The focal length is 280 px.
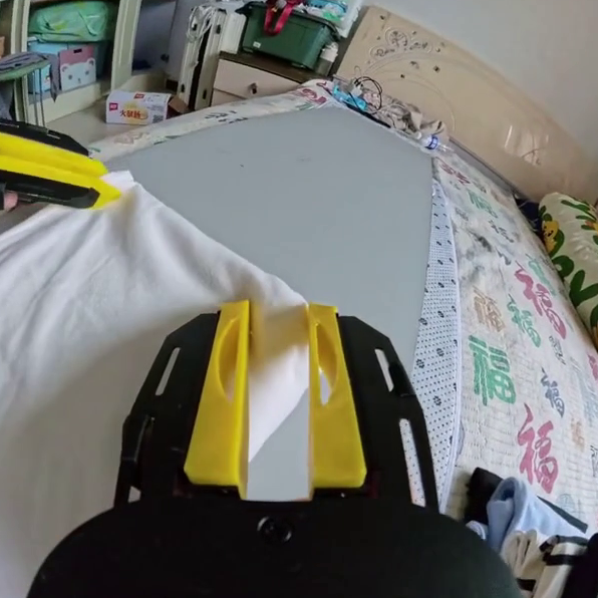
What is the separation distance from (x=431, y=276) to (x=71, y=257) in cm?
44.5

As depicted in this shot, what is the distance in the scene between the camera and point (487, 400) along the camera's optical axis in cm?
29.8

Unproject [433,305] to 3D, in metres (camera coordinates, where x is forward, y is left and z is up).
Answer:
(0.360, -0.182, -0.007)

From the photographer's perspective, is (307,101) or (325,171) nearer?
(325,171)

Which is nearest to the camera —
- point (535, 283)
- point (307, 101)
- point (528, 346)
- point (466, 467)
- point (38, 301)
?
point (38, 301)

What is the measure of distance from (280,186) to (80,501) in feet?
1.357

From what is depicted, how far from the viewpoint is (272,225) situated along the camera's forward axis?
0.323m

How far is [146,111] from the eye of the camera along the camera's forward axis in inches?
54.04

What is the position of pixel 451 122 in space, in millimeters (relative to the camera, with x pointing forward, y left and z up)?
(1511, -999, 1149)

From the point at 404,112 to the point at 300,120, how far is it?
902 mm

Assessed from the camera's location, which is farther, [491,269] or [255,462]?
[491,269]

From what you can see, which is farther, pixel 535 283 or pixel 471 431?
pixel 535 283

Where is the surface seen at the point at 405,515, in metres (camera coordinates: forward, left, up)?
(0.045, -0.023, -0.043)

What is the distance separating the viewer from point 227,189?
344 millimetres

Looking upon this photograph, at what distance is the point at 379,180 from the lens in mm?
581

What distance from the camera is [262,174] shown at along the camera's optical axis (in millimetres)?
407

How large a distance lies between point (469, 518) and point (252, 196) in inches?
17.02

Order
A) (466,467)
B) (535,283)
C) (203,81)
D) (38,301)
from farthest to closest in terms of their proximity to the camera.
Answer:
(203,81) > (535,283) > (466,467) > (38,301)

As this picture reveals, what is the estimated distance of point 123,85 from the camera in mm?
1513

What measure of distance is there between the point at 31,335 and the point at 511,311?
0.676 meters

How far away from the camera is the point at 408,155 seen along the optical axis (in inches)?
35.58

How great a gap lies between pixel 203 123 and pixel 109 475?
0.646m

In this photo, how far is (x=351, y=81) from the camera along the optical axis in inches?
50.82
